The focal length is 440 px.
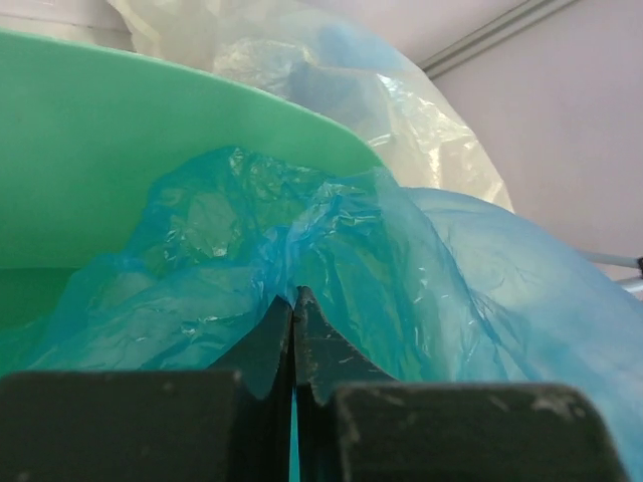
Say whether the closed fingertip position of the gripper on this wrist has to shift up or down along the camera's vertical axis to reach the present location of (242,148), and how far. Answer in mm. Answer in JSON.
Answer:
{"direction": "up", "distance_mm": 56}

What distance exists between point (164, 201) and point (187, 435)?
0.15 m

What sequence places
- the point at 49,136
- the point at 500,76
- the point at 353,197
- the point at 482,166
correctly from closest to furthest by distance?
the point at 49,136
the point at 353,197
the point at 482,166
the point at 500,76

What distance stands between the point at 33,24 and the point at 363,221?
360mm

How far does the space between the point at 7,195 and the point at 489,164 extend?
15.48 inches

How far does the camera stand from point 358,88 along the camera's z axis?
36.6 centimetres

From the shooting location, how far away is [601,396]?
0.17m

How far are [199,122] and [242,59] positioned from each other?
0.782ft

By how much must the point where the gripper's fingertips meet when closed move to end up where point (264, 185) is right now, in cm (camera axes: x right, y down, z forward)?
(-1.4, -4.1, 2.2)

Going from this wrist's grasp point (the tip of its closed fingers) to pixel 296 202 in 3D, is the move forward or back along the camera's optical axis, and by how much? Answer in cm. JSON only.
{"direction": "forward", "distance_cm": 2.5}

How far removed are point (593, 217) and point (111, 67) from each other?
0.72 m

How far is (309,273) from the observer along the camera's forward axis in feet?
0.49

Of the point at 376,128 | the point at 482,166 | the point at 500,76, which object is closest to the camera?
the point at 376,128

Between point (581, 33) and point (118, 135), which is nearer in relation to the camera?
point (118, 135)

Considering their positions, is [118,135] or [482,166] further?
[482,166]

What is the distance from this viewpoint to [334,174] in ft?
0.63

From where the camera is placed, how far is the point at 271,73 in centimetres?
37.2

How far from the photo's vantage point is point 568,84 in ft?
2.16

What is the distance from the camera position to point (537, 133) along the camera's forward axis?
69.8 cm

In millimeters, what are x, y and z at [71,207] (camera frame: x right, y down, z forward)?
(-111, -15, 185)

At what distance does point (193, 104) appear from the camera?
0.464 ft

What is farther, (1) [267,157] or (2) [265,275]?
(1) [267,157]

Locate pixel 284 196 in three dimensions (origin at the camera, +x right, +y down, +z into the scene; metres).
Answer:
(-0.015, -0.018, 0.173)

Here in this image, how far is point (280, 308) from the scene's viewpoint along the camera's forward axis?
11.9cm

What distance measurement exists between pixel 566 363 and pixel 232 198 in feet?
0.48

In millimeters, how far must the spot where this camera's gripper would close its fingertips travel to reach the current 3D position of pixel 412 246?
46

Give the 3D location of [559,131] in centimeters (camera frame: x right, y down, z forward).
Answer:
(35.9, -16.7, 67.7)
